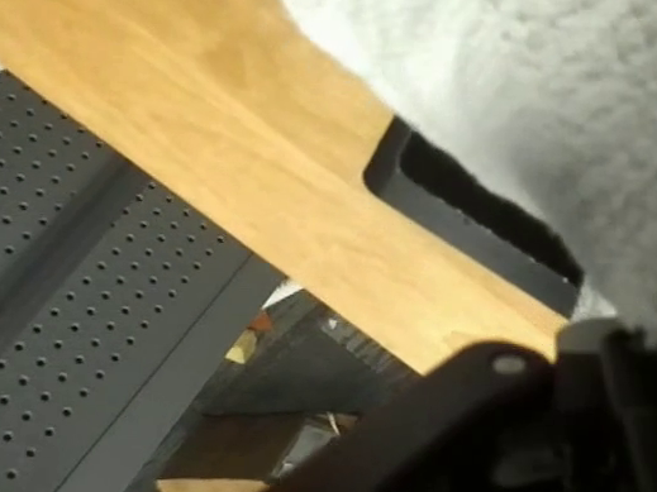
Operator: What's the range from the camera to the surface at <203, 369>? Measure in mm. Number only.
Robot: 1083
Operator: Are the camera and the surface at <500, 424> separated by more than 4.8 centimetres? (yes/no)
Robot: Yes.
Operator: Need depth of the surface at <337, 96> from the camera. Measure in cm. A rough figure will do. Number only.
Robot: 37
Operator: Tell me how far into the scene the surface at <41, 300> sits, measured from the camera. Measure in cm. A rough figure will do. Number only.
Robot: 93
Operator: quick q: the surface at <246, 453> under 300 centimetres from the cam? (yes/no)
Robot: Yes.
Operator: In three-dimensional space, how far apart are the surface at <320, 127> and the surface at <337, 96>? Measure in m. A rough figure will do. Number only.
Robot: 0.02
